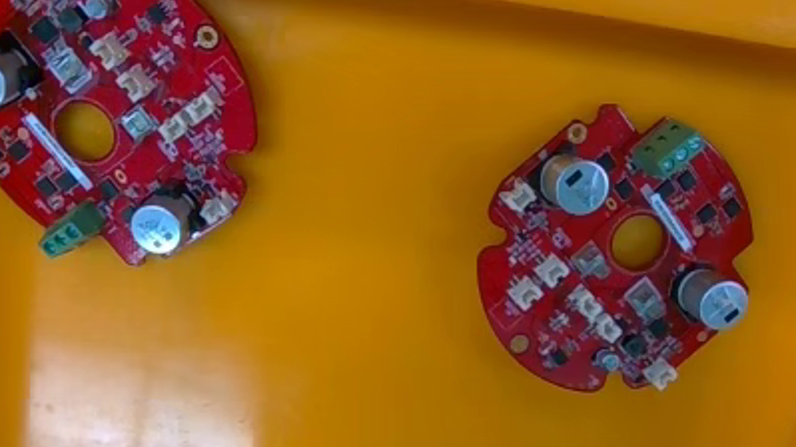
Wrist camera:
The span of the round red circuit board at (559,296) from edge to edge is 0.09 m.
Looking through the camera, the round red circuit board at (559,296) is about 0.25 m away.
